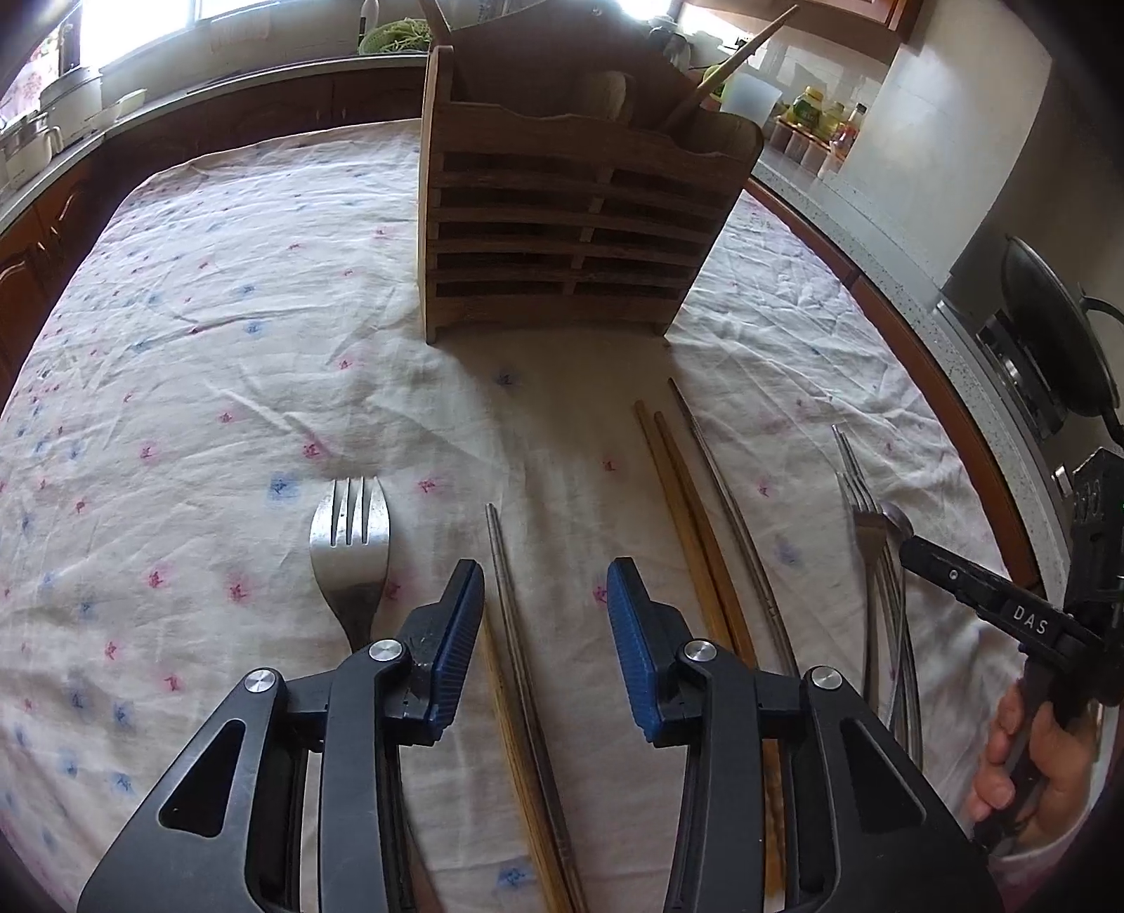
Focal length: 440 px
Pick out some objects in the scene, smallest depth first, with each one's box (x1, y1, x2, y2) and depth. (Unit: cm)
- silver metal fork: [309, 476, 390, 652], 13.3 cm
- wooden chopstick: [634, 401, 784, 895], 15.3 cm
- wooden utensil holder: [418, 46, 763, 343], 16.2 cm
- silver metal fork: [836, 472, 886, 715], 18.0 cm

